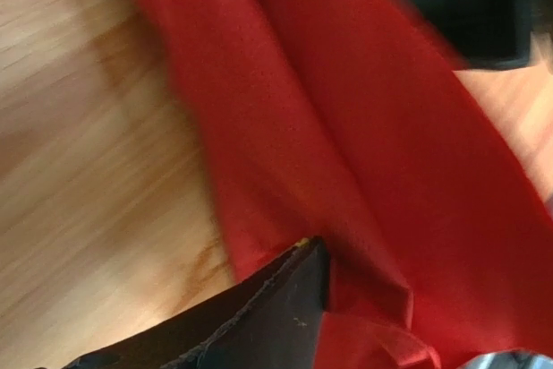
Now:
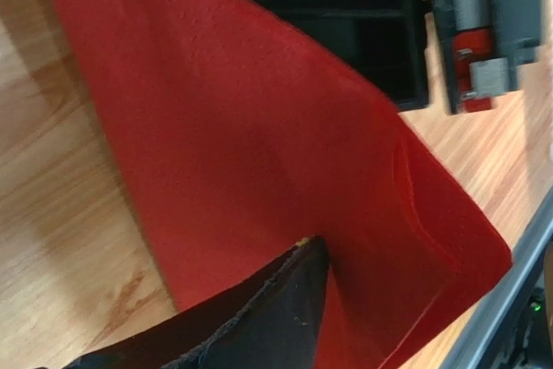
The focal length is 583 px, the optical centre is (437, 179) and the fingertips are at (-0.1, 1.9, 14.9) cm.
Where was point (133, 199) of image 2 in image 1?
[207, 165]
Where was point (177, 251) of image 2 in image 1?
[243, 217]
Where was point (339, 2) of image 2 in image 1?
out of view
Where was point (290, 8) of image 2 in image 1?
out of view
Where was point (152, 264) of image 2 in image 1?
[220, 234]
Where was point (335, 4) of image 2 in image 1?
out of view
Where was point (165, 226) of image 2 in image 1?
[235, 191]
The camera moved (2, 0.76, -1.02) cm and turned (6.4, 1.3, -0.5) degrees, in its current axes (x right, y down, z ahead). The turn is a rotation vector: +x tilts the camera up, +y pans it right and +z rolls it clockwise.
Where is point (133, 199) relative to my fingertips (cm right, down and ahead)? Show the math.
In image 1: (207, 165)
Lens distortion: small
Without the rotation = (207, 165) rotated by (-6.4, -1.3, 0.5) degrees = (191, 228)
Disparity in x = 191 - 133 = 58 px
Pixels from centre = 191 - 437 = -246 px
Depth = (focal length * move right - pixels from centre * move ahead) / disparity = (583 * 2 - (-246) * (-1.02)) / 58 = (1166 - 250.92) / 58 = 915.08 / 58 = 15.8 cm
Right of the camera = (x - centre x) * depth / focal length = (133 - 437) * 15.8 / 583 = -8.2 cm
Down from the camera = (y - centre y) * depth / focal length = (199 - 179) * 15.8 / 583 = 0.5 cm
Offset = (right, down, depth) - fingertips = (-8.2, 0.5, 15.8) - (-0.1, 1.9, 14.9) = (-8.1, -1.4, 0.9) cm
Between the fingers? no
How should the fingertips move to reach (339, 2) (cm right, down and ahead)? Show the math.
In image 1: out of view, so can't triangulate
Depth by eye ~ 13.2 cm
Right of the camera = (x - centre x) * depth / focal length = (339 - 437) * 13.2 / 583 = -2.2 cm
Down from the camera = (y - centre y) * depth / focal length = (2 - 179) * 13.2 / 583 = -4.0 cm
Offset = (right, down, depth) - fingertips = (-2.2, -4.0, 13.2) - (-0.1, 1.9, 14.9) = (-2.1, -5.9, -1.7) cm
Between the fingers? no
